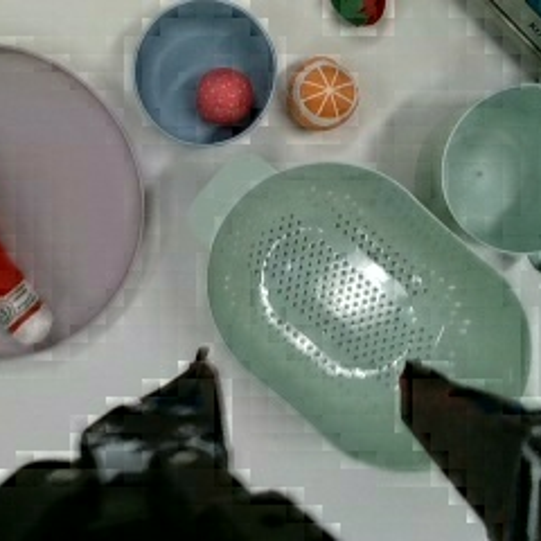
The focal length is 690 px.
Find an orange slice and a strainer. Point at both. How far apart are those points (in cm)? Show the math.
Orange slice: at (321, 93), depth ≈ 55.4 cm
Strainer: at (368, 305), depth ≈ 55.5 cm
Offset in the image plane ≈ 17.3 cm
Depth offset = 55.5 - 55.4 = 0.1 cm
Straight-line distance = √(offset in the image plane² + depth offset²) = √(17.3² + 0.1²) = 17.3 cm
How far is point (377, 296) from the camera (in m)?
0.554
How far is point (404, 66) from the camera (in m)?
0.599
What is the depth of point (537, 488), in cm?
12.1
